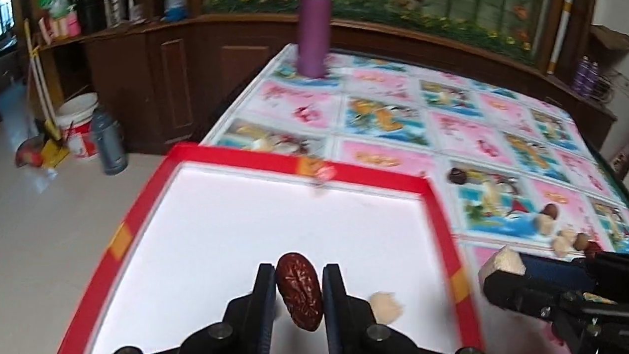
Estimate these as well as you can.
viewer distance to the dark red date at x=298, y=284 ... 11.4 centimeters
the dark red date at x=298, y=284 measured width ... 1.5 centimeters
